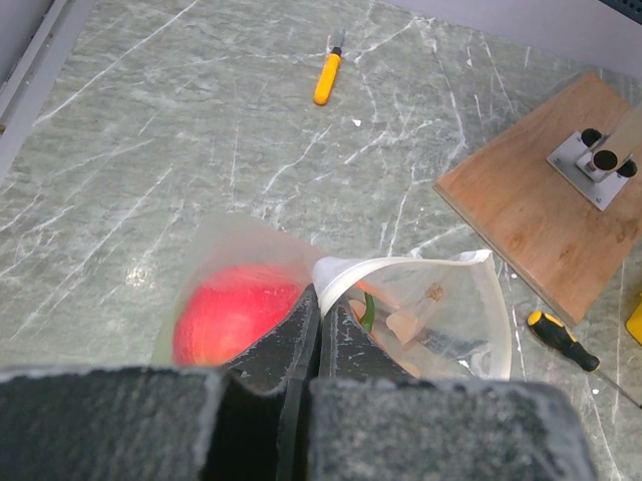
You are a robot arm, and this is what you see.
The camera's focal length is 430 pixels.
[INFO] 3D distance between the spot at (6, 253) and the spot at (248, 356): 36.9 cm.
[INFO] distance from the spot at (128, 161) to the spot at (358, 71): 31.4 cm.
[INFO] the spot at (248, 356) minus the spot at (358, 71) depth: -48.8 cm.
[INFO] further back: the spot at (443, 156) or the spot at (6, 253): The spot at (443, 156).
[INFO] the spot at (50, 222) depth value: 38.5 cm.
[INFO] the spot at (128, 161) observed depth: 43.1 cm.
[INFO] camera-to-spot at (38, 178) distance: 40.2 cm.
